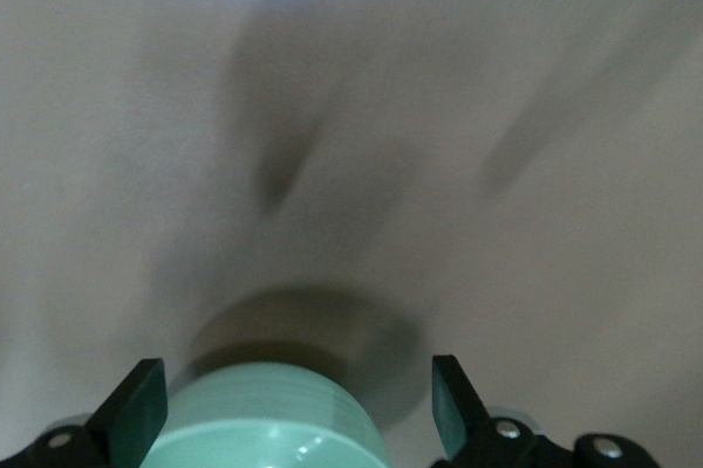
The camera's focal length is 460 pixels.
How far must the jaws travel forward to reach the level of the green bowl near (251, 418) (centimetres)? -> 1.3 cm
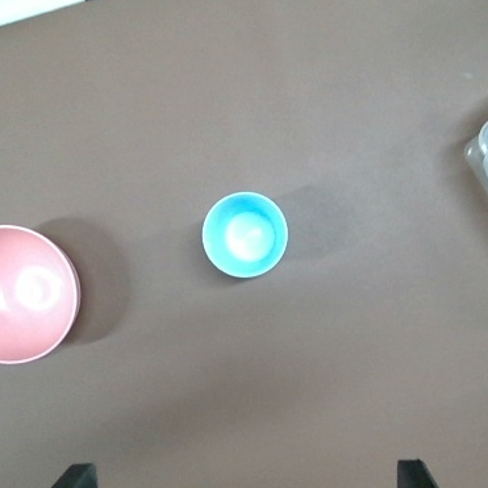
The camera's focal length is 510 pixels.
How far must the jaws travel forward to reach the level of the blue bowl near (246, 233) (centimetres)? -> 37.5 cm
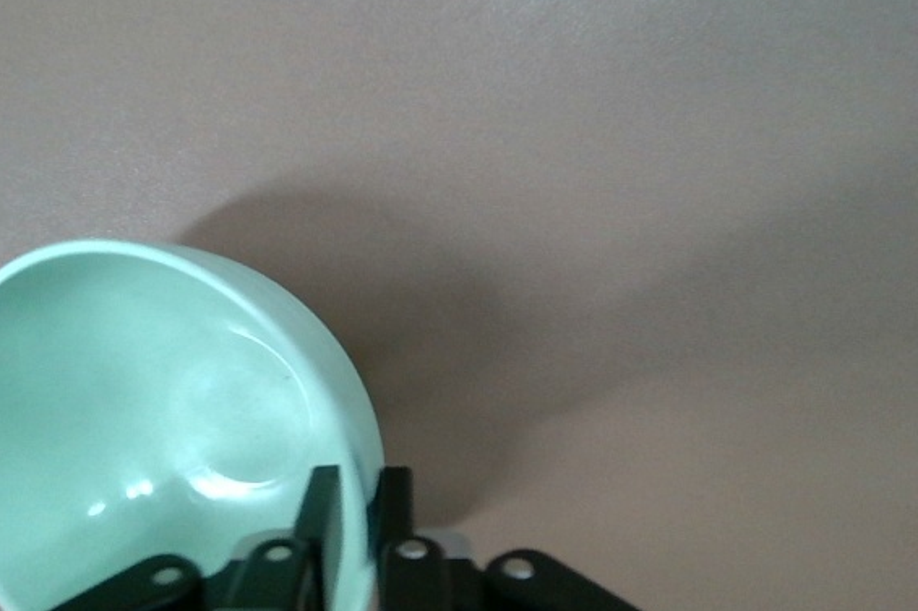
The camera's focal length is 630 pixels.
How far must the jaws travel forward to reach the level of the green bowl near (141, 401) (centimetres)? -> 4.4 cm
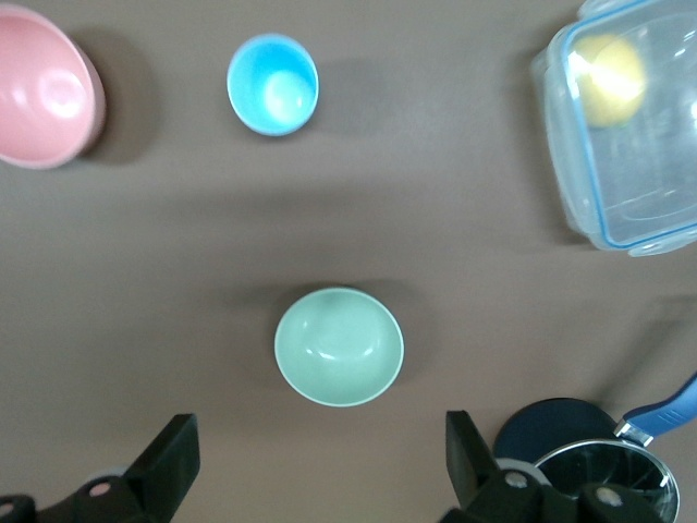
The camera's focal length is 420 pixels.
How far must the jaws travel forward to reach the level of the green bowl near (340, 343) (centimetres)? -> 31.9 cm
